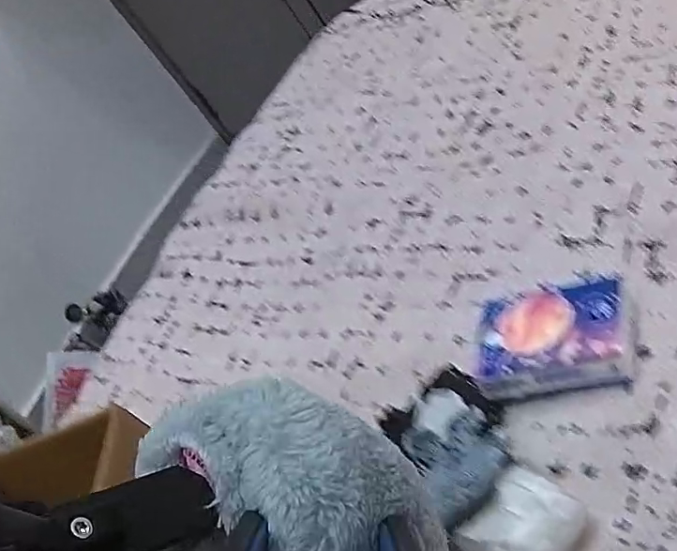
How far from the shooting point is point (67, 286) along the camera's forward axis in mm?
1530

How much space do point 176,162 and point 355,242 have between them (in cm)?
140.3

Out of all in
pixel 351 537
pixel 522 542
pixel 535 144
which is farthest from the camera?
pixel 535 144

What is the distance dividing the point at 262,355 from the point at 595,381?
9.25 inches

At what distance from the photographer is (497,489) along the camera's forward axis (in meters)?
0.254

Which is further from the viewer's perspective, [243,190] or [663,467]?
[243,190]

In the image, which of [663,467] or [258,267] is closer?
[663,467]

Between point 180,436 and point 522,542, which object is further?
point 522,542

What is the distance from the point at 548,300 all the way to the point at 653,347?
0.055 meters

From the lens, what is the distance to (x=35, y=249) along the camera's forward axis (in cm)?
146.5

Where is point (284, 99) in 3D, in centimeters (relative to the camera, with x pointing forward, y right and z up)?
(70.8, -5.5, 18.3)

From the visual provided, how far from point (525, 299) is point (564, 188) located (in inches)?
3.95

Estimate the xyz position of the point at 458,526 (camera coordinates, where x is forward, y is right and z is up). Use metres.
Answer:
(0.255, 0.047, -0.096)

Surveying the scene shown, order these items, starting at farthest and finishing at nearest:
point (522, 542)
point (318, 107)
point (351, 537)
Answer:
1. point (318, 107)
2. point (522, 542)
3. point (351, 537)

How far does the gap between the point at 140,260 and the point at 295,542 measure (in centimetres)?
160.9

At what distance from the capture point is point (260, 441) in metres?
0.142

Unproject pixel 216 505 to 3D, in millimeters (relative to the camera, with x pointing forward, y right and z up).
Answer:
(137, -25, -47)

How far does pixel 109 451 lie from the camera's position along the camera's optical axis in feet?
1.021

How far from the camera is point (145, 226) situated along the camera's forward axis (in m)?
1.694

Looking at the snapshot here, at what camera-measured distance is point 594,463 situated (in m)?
0.265

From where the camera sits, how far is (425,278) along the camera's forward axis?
0.407 m

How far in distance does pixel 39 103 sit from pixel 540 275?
1.424 metres

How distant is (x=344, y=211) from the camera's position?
0.506 meters
